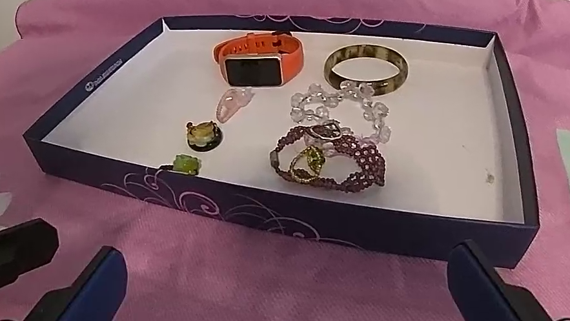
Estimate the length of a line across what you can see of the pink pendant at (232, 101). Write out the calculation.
True size ≈ 3.0 cm
Endpoints: (215, 115), (248, 89)
Apparent size = √((248 - 215)² + (115 - 89)²) = 42 px
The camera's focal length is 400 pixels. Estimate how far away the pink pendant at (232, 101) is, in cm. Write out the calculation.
Distance from the camera = focal length · true size / apparent size = 400 · 3.0 / 42 = 28.6 cm
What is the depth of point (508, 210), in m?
0.175
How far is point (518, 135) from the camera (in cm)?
18.6
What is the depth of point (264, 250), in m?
0.182
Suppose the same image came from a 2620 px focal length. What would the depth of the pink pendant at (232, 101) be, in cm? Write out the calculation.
Distance from the camera = focal length · true size / apparent size = 2620 · 3.0 / 42 = 187.1 cm
